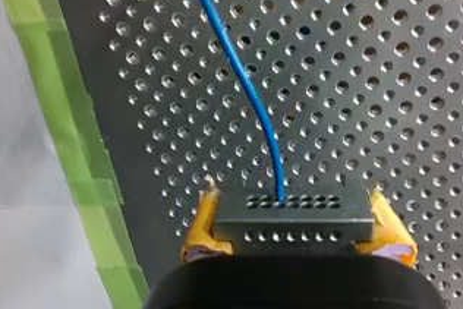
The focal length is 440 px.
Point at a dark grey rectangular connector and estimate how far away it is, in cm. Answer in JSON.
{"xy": [315, 224], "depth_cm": 12.0}
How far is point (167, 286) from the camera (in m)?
0.09
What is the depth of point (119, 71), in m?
0.31
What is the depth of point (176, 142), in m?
0.34
